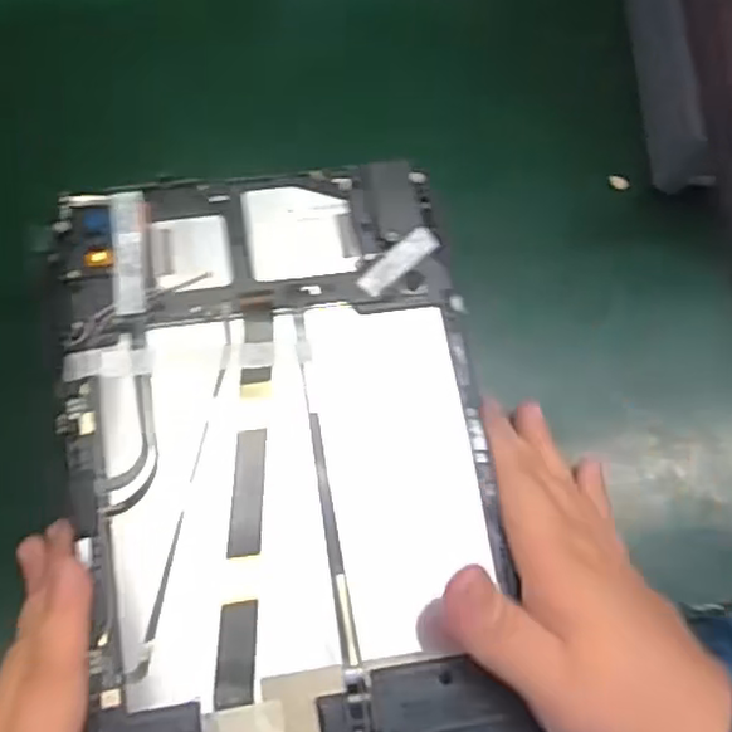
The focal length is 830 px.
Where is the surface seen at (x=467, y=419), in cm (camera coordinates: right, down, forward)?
(3.8, 2.0, 31.1)

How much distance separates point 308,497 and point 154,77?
31.1cm

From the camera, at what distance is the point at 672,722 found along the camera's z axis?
0.809 feet

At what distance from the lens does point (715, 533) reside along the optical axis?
1.124ft

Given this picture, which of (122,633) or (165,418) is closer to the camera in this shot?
(122,633)

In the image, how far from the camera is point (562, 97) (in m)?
0.43

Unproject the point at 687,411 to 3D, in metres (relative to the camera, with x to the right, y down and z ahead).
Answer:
(0.139, 0.020, 0.363)

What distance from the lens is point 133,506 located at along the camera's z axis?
0.28 metres

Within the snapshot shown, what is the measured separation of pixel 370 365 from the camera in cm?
31.5

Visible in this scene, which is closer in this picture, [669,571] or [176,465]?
[176,465]

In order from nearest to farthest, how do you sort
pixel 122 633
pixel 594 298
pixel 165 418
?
pixel 122 633 → pixel 165 418 → pixel 594 298

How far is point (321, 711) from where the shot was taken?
267 mm

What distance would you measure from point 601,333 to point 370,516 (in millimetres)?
153

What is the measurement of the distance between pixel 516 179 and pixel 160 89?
0.727 ft

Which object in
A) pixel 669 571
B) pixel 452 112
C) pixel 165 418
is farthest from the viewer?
pixel 452 112

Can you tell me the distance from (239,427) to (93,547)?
65 mm

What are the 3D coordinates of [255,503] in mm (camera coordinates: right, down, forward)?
(-39, 49, 291)

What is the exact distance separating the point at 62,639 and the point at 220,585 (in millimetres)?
53

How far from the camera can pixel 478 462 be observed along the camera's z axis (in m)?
0.30

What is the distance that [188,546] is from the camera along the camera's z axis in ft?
0.93

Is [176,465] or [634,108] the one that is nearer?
[176,465]

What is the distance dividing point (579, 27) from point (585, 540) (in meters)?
0.28

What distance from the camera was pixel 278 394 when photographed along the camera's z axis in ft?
1.00
